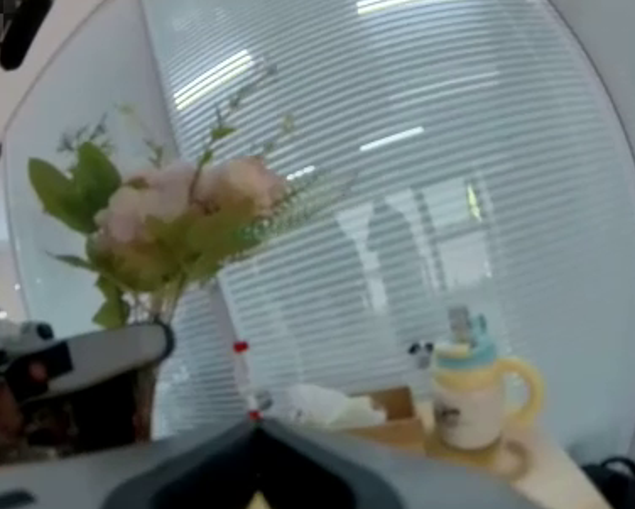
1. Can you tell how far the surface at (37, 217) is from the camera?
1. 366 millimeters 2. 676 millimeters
2
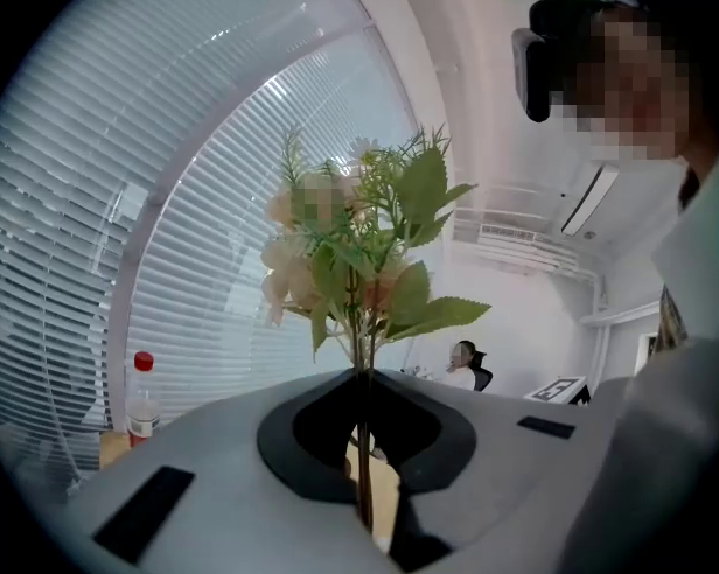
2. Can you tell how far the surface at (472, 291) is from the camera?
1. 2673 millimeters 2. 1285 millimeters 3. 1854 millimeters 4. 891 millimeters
1
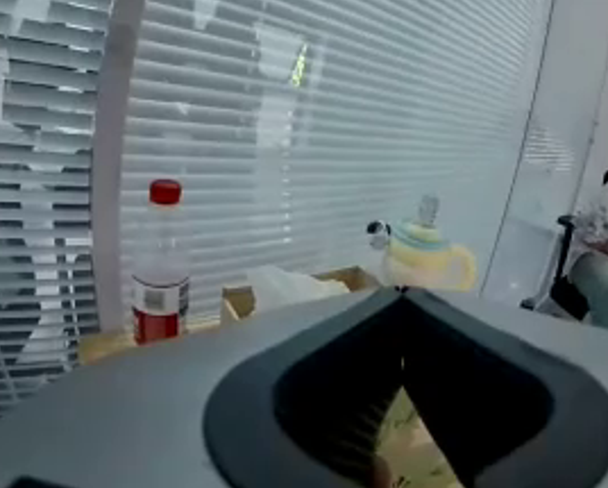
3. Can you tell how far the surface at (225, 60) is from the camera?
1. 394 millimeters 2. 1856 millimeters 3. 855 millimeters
1
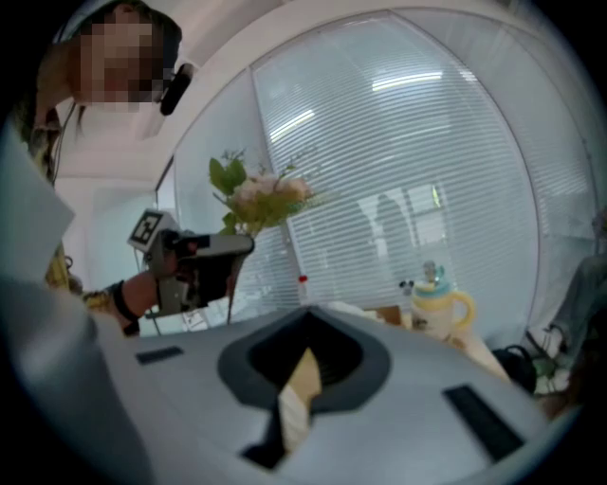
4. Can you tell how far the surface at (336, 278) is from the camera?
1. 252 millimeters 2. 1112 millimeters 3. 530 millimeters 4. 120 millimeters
3
